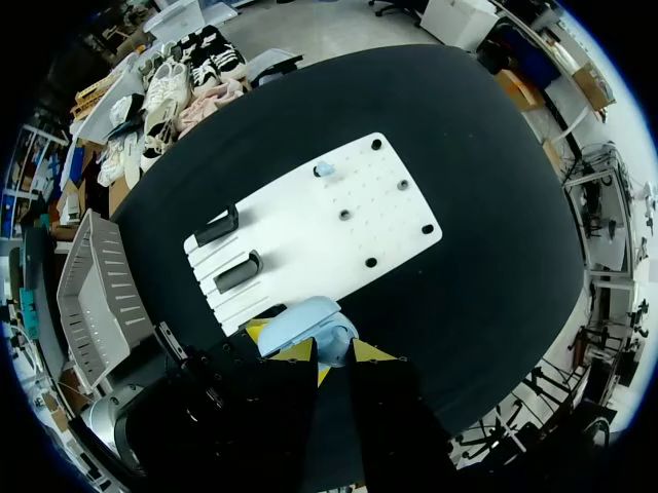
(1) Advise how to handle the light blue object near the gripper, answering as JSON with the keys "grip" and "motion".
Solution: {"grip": "close the jaws gently around its sides", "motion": "lift slowly and keep clear of the white board"}
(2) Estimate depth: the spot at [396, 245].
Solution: The camera is 0.243 metres from the spot at [396, 245].
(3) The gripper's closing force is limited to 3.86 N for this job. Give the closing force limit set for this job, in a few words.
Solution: 3.86 N
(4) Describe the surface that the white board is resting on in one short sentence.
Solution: It rests on a black tabletop with rounded corners.
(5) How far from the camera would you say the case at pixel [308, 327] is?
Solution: The camera is 0.097 metres from the case at pixel [308, 327].
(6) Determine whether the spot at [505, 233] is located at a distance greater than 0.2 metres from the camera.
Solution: yes
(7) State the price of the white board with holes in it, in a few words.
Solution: Can't tell from the photo.
